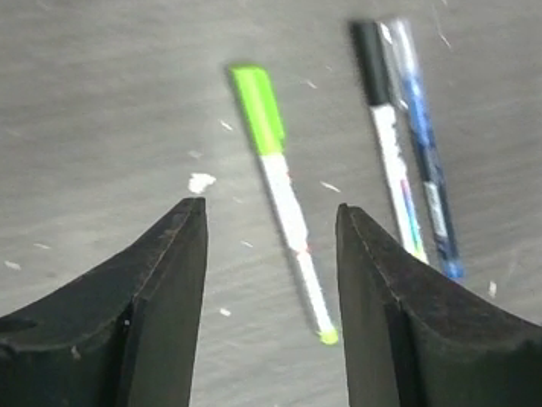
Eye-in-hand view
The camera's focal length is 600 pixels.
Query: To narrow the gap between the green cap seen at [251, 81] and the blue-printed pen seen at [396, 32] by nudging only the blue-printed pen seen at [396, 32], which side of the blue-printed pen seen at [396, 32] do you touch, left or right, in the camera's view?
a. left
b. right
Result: b. right
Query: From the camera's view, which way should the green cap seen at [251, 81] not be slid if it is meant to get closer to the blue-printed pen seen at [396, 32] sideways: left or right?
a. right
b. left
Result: b. left
